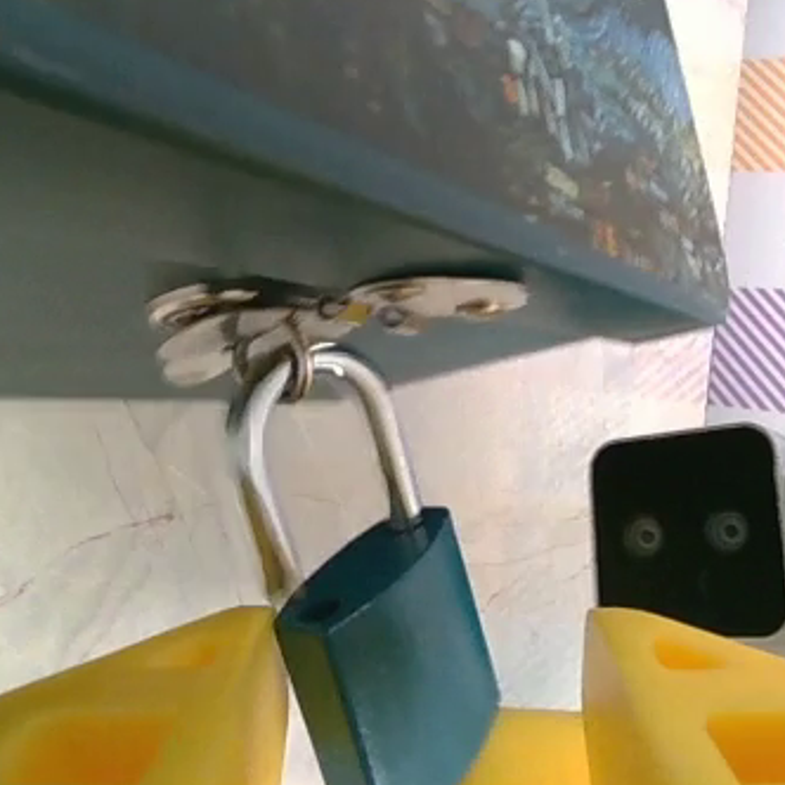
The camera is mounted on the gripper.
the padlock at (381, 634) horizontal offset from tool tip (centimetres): 0.5 to the left
